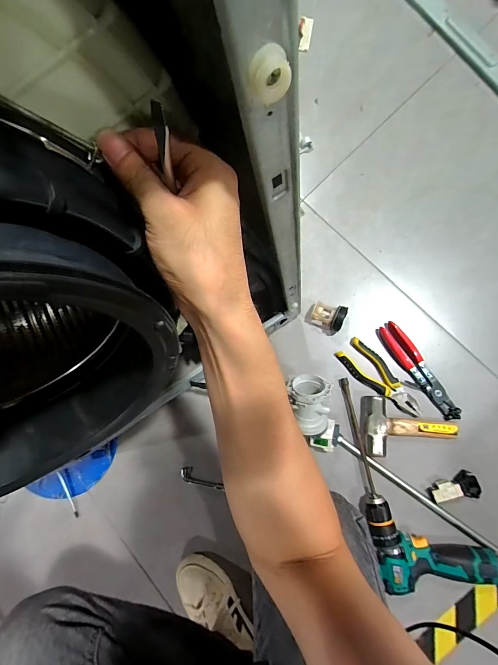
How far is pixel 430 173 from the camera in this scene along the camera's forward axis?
2.371 feet

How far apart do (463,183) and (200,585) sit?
987mm

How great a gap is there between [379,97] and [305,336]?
570 mm

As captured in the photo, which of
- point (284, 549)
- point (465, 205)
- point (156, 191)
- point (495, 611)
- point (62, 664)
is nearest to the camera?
point (156, 191)

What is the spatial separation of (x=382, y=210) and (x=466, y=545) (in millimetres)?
663

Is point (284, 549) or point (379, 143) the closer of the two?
point (284, 549)

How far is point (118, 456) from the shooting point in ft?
2.373

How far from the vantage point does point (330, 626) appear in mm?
221

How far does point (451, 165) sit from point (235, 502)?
811 mm

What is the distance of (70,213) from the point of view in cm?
16.5

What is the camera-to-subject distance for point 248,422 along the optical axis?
238 millimetres

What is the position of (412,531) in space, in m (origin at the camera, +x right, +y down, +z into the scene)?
(0.309, 0.376, 0.619)

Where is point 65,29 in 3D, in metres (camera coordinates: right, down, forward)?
(-0.085, -0.140, 0.152)

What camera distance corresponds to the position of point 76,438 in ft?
1.215

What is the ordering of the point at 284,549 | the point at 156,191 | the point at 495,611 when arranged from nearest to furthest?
the point at 156,191 → the point at 284,549 → the point at 495,611

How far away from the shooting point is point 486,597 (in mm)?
581

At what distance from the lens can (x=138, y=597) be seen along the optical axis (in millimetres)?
675

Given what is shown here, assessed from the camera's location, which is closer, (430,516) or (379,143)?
(430,516)

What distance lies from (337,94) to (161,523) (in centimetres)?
103.3

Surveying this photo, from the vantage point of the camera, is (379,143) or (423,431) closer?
(423,431)

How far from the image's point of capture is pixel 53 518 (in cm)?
72.3

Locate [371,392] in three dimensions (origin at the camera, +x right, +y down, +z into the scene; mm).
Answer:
(242, 119, 649)
